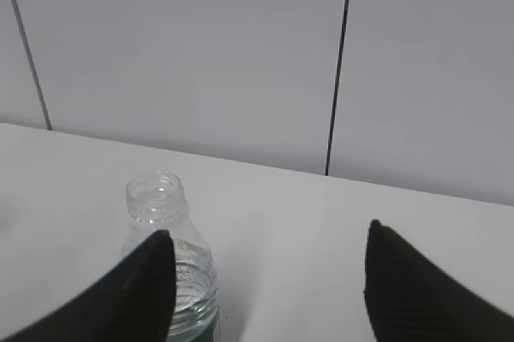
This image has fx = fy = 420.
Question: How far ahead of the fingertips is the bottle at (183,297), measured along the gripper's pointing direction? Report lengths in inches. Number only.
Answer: 3.7

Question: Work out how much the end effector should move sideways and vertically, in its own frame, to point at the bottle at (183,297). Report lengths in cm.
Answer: left: 5.0, down: 10.3

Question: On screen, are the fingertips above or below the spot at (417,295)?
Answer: above

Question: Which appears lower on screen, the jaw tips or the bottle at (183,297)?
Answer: the bottle at (183,297)

